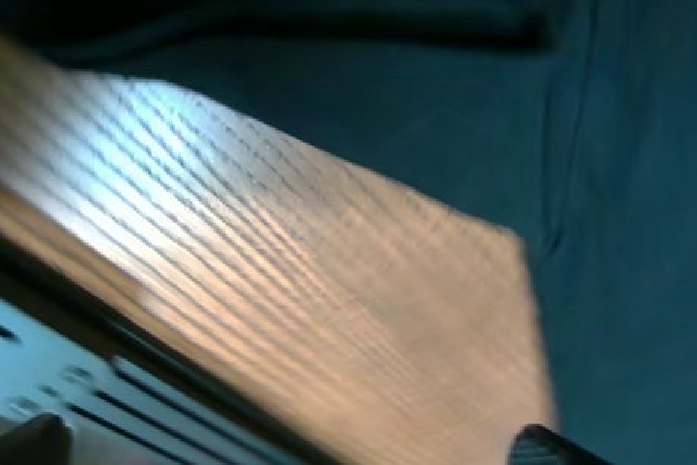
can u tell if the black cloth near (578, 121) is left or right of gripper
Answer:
Right
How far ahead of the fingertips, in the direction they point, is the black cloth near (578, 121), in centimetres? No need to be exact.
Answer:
Approximately 8 cm
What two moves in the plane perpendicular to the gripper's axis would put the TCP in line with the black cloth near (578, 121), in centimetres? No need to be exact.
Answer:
9 cm to the right, 5 cm up
